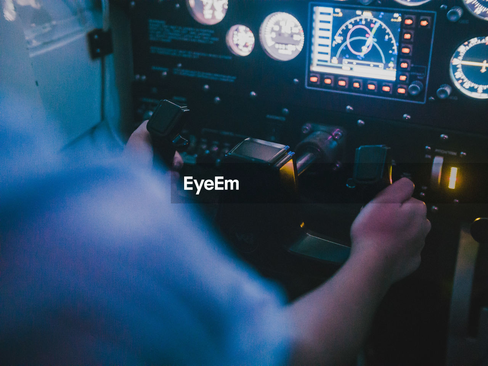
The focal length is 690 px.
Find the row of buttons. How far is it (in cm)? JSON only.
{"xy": [360, 84], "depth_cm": 95.0}
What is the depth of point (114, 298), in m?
0.642
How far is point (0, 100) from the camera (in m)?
0.880
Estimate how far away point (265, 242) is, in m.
0.832
